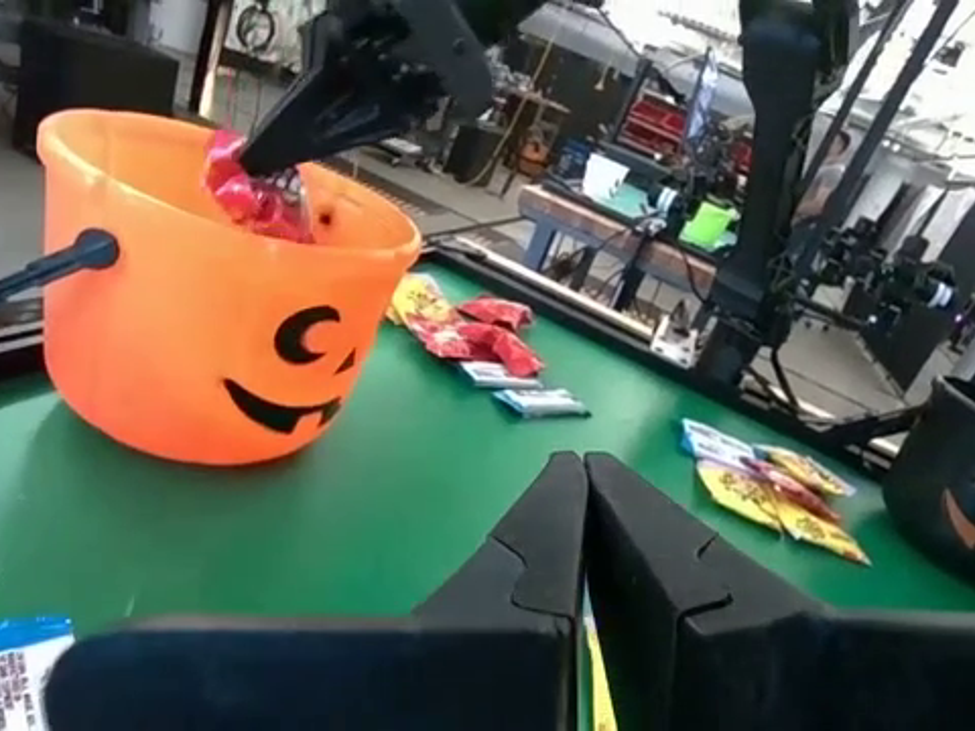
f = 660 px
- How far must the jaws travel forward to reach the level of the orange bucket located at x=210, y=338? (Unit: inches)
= 6.5
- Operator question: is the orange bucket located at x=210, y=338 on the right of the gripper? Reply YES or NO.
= NO
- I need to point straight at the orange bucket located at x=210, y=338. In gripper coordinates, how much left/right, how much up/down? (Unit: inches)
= 5.7 left / 1.0 down
